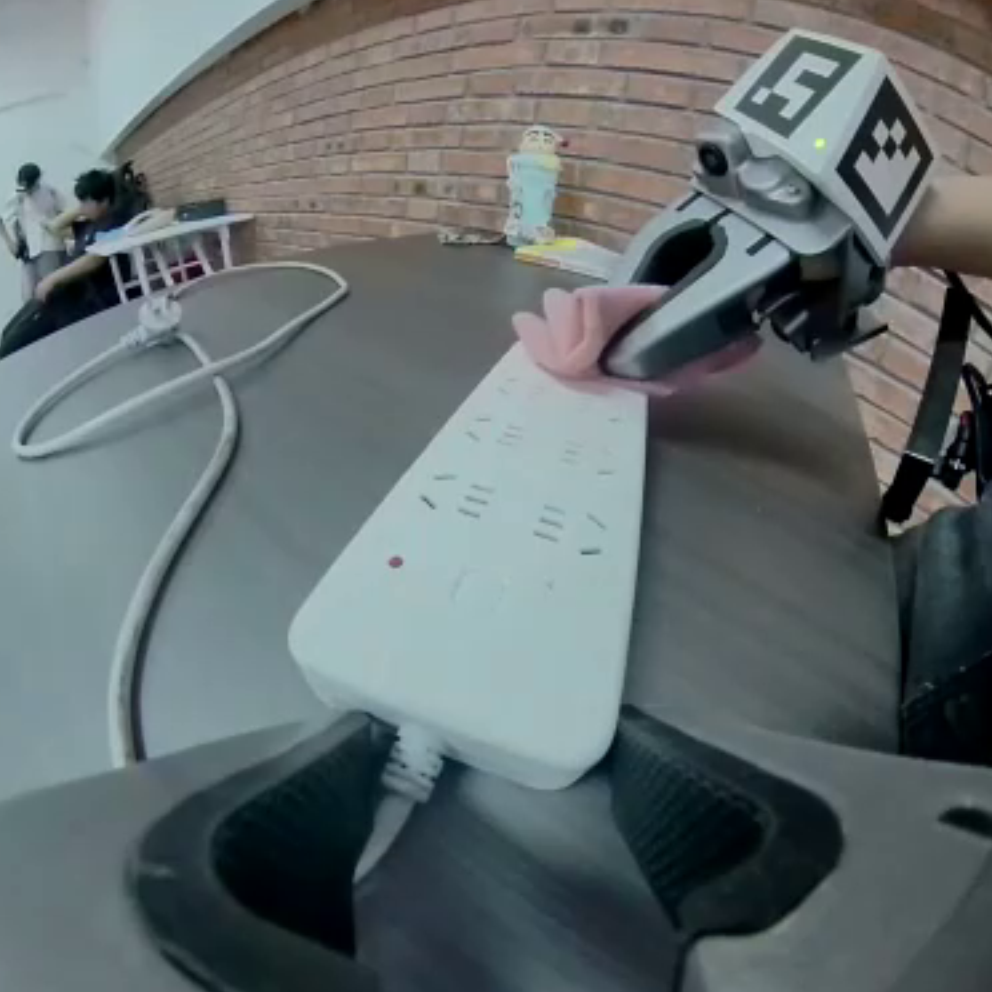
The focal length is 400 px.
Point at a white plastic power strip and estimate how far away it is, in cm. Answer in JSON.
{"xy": [470, 620], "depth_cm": 9.7}
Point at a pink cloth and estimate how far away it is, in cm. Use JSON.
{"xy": [577, 326], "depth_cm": 18.1}
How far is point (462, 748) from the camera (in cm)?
8.5
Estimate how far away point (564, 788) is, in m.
0.095
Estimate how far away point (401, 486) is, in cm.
11.9
